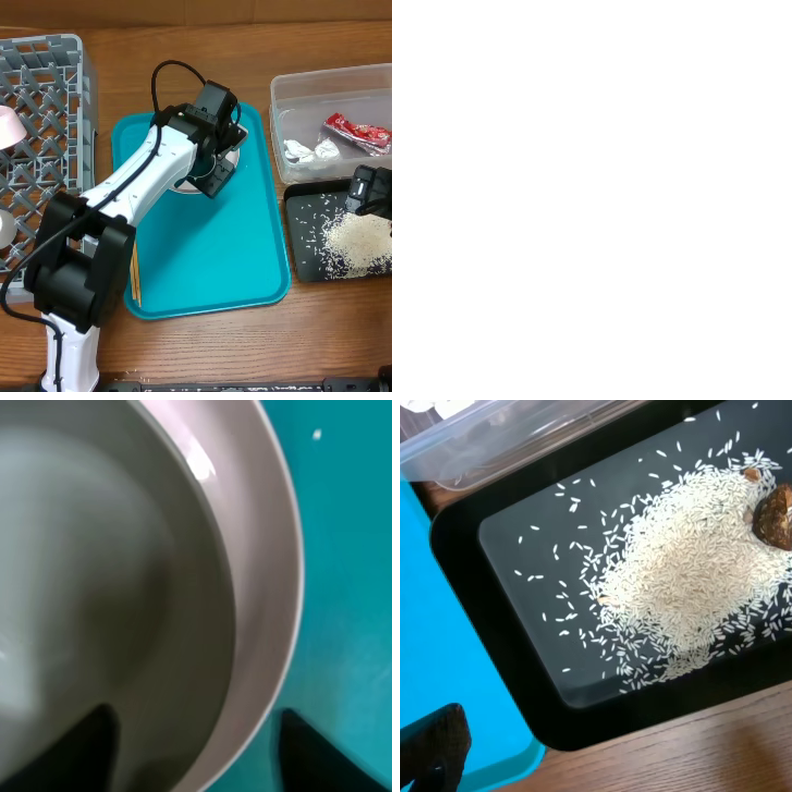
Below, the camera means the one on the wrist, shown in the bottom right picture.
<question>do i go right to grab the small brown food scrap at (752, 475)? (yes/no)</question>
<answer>yes</answer>
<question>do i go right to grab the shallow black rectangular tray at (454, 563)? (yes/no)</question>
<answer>no</answer>
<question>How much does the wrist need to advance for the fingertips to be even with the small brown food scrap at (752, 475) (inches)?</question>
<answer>about 6.7 inches</answer>
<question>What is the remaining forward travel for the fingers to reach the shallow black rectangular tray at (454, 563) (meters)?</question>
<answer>about 0.150 meters</answer>
